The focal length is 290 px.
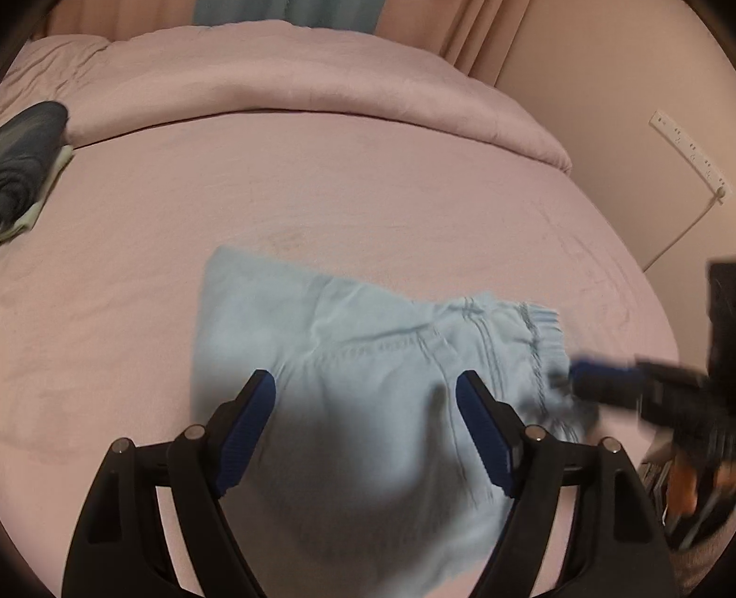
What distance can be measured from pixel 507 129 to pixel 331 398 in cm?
65.8

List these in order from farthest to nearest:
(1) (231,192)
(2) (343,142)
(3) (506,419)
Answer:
(2) (343,142) > (1) (231,192) > (3) (506,419)

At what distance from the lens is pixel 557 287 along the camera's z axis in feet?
0.954

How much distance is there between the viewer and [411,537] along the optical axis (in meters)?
0.100

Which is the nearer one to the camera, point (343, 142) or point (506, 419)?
point (506, 419)

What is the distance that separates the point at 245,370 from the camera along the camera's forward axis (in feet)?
0.466

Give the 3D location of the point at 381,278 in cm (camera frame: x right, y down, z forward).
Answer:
(1.0, -1.6, 22.3)

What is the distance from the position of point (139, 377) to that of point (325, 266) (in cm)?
15.5

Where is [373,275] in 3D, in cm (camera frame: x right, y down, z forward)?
(0.5, -1.8, 22.2)

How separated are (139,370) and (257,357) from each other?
8.5cm

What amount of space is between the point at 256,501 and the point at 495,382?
5.70 inches

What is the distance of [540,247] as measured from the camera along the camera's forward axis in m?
0.329

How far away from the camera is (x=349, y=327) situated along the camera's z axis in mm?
149

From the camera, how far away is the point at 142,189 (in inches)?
8.19

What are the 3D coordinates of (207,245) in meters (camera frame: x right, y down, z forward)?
(-0.124, -0.042, 0.196)

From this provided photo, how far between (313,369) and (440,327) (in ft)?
0.239

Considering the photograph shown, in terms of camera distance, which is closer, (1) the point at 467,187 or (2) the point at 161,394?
(2) the point at 161,394

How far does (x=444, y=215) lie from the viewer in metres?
0.298

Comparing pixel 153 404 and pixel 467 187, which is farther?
pixel 467 187

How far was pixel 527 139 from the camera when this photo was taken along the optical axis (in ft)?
1.764

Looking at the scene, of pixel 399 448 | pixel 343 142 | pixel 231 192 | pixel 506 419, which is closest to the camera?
pixel 506 419

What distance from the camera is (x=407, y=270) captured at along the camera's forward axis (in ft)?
0.771

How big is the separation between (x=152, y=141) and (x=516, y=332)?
1.466ft
